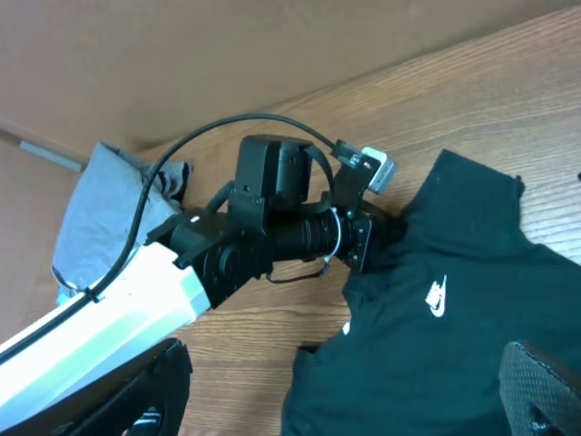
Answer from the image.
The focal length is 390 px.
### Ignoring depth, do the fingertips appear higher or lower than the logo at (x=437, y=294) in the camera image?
lower

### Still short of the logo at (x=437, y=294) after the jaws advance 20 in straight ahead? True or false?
false

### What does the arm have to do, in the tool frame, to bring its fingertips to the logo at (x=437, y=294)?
right by 11.0 cm, then down by 20.9 cm, then forward by 31.6 cm

